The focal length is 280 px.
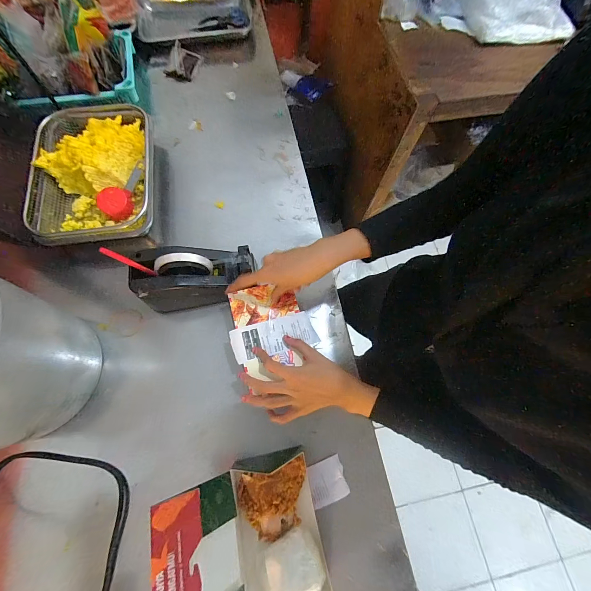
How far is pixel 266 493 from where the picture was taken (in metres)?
0.387

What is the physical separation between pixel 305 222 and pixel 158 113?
0.429 m

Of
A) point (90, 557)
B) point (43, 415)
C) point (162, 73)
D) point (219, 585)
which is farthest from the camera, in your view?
point (162, 73)

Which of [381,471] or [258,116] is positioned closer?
[381,471]

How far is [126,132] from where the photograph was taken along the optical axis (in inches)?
21.52

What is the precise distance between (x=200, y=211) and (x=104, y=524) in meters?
0.696

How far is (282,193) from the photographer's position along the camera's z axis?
58.9 cm

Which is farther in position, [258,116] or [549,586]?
[549,586]

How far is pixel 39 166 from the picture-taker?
1.651ft

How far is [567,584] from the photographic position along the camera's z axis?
1.102m

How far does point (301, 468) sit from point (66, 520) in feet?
1.742

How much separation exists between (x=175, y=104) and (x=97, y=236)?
380mm

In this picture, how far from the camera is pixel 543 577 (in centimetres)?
110.4

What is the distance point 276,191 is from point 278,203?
0.098 feet

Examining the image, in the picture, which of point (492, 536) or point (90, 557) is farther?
point (492, 536)

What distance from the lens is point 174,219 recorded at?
56.1cm

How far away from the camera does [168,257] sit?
0.409 meters

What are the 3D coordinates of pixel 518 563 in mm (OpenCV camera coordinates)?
(900, 1081, 1108)

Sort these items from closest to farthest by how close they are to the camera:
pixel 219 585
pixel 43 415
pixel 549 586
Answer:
pixel 219 585 < pixel 43 415 < pixel 549 586

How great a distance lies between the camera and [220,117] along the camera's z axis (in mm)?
648

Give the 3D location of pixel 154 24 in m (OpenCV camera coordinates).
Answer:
(-0.369, -0.709, 0.718)

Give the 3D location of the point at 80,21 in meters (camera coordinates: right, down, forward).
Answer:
(-0.432, -0.551, 0.554)

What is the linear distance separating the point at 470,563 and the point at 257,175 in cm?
160.0
